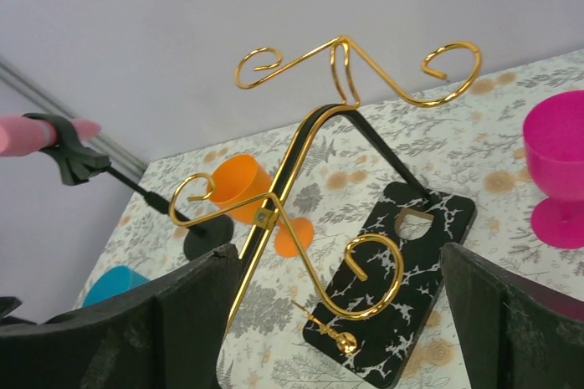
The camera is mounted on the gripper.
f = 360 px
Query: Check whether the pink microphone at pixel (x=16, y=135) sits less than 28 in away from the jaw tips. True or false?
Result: True.
